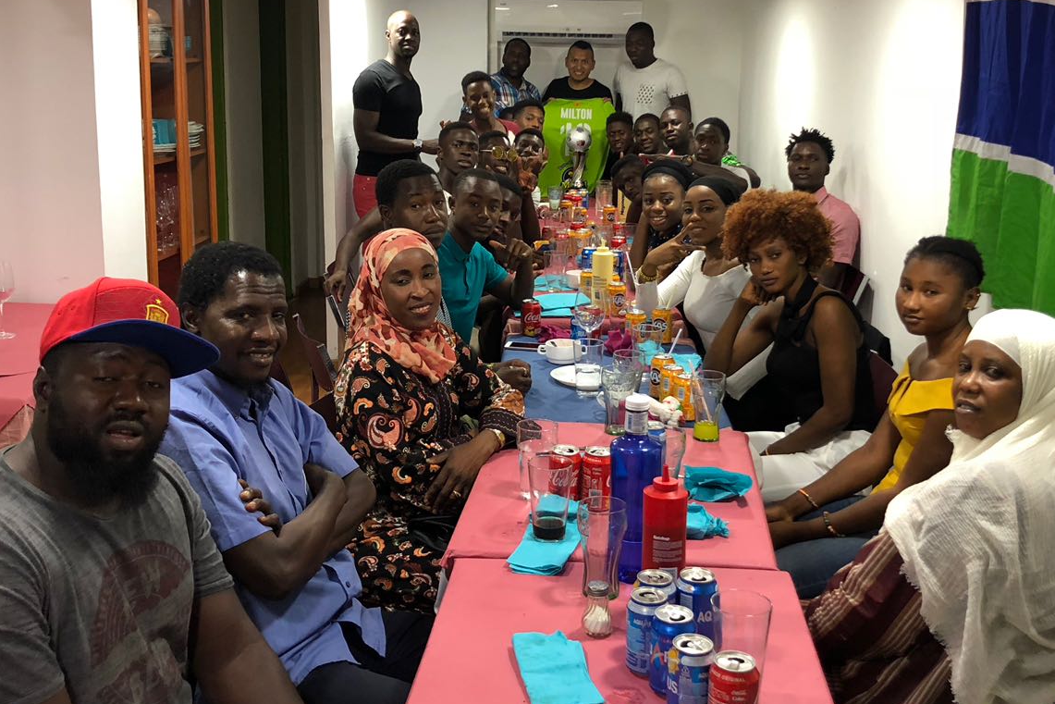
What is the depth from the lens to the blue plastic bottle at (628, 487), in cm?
206.1
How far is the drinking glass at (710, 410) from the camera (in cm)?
285.2
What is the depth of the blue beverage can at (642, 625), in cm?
169.8
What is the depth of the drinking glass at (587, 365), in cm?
344.9
